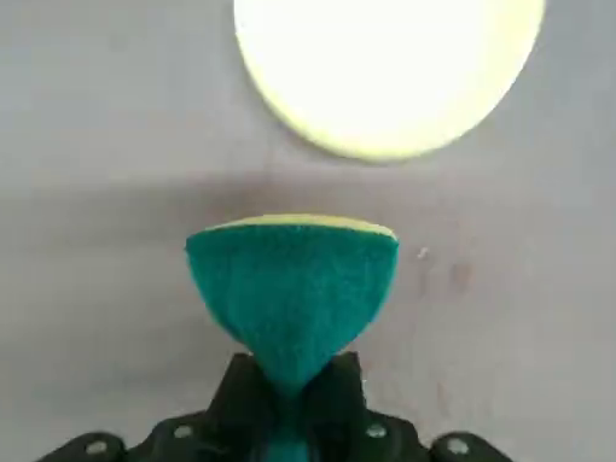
[request] How far away does the point at (x=83, y=261) sit from the point where this was shot?
[reply] 25.1 cm
[request] What's the range from the camera to the sponge at (x=292, y=294)?
[reply] 12.8 cm
[request] Does the point at (x=121, y=378) sit beyond the 60 cm mark from the camera? Reply YES or NO.
[reply] NO
[request] Estimate depth: the point at (x=408, y=255).
[reply] 25.2 cm
[request] Of the point at (x=133, y=386) and the point at (x=411, y=58), is the latter farther from the camera? Reply YES or NO.
[reply] NO
[request] Depth reading at the point at (x=480, y=313)?
[reply] 26.1 cm
